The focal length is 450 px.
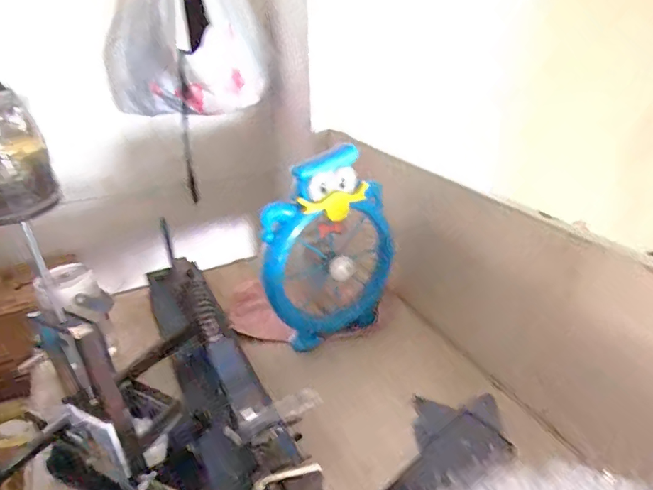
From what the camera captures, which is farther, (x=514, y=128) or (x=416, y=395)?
(x=514, y=128)

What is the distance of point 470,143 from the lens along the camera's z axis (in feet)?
5.847

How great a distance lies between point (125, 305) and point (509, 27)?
4.728ft

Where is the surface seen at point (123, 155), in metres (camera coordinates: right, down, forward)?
(-0.546, -0.242, 1.221)

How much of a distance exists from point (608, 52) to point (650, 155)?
2.083 ft

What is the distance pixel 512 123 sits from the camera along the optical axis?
5.903 ft

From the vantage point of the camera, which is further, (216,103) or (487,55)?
(487,55)

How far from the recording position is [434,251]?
2.419ft

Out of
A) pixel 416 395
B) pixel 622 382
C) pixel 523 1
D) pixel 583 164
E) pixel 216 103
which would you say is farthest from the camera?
pixel 583 164

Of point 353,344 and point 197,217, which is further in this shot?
point 197,217

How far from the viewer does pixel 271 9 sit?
1146 millimetres

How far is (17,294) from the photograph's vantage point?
3.298 feet

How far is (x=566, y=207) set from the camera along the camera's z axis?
2164 mm

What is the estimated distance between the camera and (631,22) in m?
1.653

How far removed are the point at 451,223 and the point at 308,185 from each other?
0.234m

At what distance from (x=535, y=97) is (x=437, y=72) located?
54.2cm

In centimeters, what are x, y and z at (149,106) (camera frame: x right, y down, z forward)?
(-41.9, -32.8, 107.2)

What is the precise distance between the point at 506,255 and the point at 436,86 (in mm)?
1003

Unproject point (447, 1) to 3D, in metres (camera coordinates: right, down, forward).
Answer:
(0.349, -0.700, 1.305)

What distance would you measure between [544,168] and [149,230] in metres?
1.651

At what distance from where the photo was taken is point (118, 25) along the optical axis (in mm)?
866

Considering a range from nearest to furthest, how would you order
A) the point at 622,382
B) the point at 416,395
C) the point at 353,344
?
the point at 622,382 < the point at 416,395 < the point at 353,344

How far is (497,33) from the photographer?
1.493 meters
